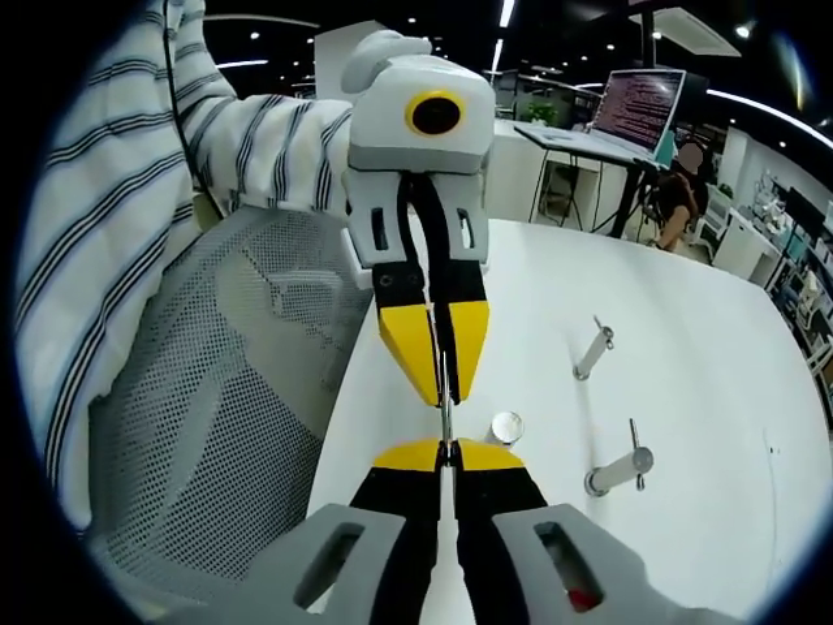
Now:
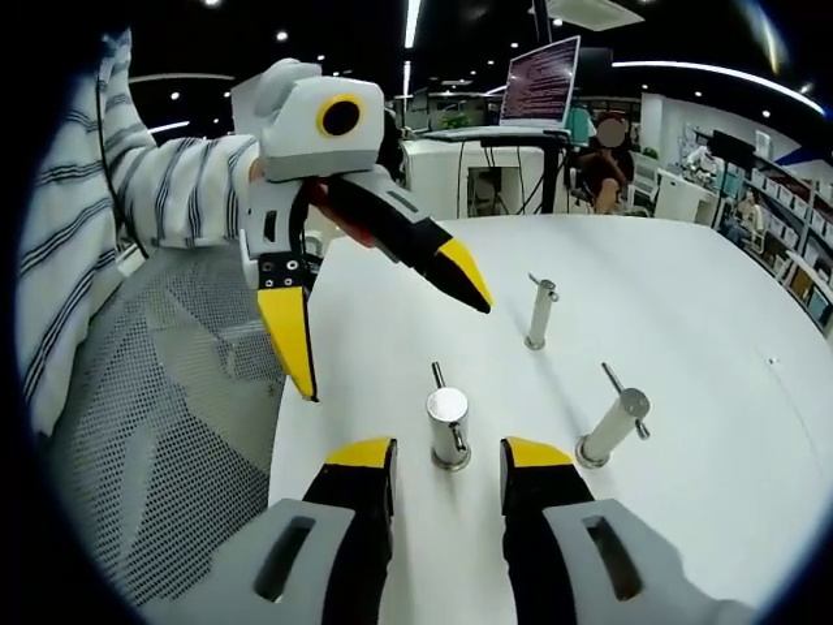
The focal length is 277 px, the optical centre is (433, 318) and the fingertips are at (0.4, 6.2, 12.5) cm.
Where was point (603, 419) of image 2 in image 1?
[615, 462]
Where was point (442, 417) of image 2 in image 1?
[501, 439]
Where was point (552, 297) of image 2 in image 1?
[608, 345]
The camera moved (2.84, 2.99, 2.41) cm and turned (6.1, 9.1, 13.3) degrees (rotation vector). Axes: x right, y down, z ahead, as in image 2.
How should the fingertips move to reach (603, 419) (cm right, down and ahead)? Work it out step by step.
Match in image 1: (615, 462)
Lens distortion: too large to triangulate
Estimated depth ≈ 13.3 cm
Right of the camera ≈ 10.0 cm
Down from the camera ≈ 6.0 cm
From the fingertips = (right, down, depth) − fingertips = (10.0, 6.0, 13.3) − (0.4, 6.2, 12.5) = (9.6, -0.2, 0.8) cm
Is that point where the fingertips would close? no
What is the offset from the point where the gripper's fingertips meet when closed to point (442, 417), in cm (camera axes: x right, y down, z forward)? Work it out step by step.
Match in image 1: (501, 439)
Lens distortion: too large to triangulate
Estimated depth ≈ 11.9 cm
Right of the camera = (x − centre x) × depth ÷ focal length = (442 − 433) × 11.9 ÷ 277 = 0.4 cm
Down from the camera = (y − centre y) × depth ÷ focal length = (417 − 318) × 11.9 ÷ 277 = 4.3 cm
From the fingertips = (right, down, depth) − fingertips = (0.4, 4.3, 11.9) − (0.4, 6.2, 12.5) = (0.0, -1.9, -0.6) cm
Is that point where the fingertips would close? maybe
